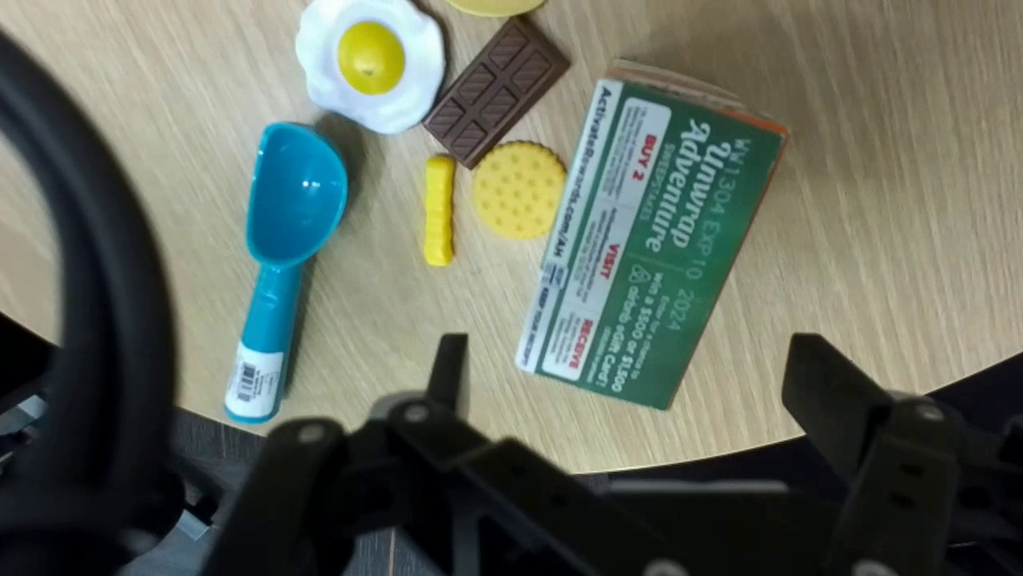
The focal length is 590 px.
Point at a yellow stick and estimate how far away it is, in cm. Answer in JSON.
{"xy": [439, 212], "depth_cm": 28.5}
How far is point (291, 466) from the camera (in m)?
0.098
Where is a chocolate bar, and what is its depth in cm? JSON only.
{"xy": [496, 91], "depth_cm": 25.9}
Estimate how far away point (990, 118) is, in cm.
24.5
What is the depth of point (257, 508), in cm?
8.9
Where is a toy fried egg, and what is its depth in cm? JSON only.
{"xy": [372, 59], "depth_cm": 26.0}
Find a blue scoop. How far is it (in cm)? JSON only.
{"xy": [291, 200], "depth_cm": 28.4}
